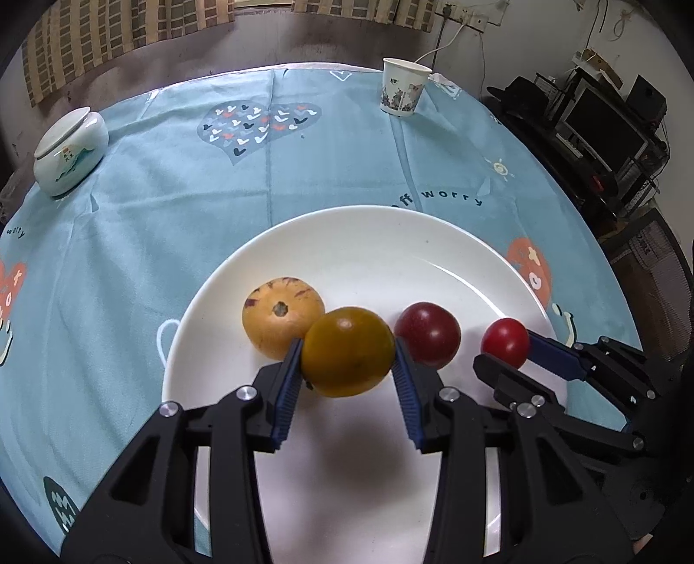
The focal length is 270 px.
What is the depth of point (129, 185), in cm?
20.9
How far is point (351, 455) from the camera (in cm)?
12.7
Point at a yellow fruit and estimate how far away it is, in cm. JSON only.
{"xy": [280, 310], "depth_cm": 13.2}
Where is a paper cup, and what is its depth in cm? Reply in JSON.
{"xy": [403, 77], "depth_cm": 28.7}
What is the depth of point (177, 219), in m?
0.196
